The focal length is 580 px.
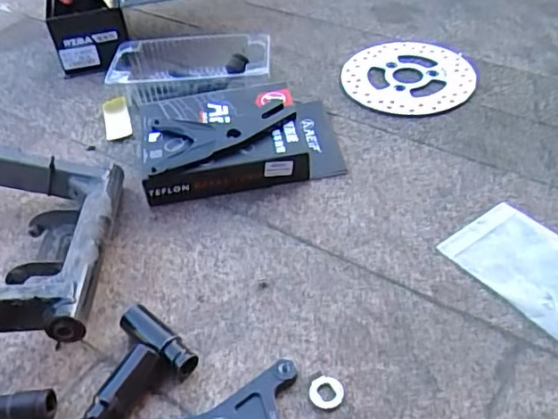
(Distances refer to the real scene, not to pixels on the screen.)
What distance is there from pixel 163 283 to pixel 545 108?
495 mm

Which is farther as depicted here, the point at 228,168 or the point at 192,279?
the point at 228,168

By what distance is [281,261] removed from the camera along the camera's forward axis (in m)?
0.560

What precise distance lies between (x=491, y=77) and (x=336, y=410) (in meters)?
0.493

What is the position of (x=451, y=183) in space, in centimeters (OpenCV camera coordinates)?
(18.5, -2.8, 62.1)

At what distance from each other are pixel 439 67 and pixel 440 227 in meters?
0.282

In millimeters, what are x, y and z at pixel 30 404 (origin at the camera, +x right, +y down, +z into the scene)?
(-193, 152, 451)

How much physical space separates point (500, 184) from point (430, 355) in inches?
9.02

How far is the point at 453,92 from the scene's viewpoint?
0.725m

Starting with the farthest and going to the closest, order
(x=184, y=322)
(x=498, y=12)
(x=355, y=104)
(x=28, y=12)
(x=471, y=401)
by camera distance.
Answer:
(x=28, y=12) → (x=498, y=12) → (x=355, y=104) → (x=184, y=322) → (x=471, y=401)

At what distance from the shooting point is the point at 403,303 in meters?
0.519

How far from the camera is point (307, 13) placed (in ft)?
2.992

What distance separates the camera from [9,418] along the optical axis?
45.3cm

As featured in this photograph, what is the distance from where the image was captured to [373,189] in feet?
2.048

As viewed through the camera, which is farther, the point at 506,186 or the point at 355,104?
the point at 355,104

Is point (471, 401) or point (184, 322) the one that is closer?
point (471, 401)

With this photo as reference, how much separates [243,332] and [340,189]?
201 millimetres

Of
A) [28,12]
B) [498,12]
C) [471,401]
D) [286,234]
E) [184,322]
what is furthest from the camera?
[28,12]

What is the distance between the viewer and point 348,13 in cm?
90.9

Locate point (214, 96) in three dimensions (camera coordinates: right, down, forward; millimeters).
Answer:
(-78, -135, 695)

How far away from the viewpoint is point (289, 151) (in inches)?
24.11

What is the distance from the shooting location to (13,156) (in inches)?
23.96

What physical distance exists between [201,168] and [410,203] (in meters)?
0.221
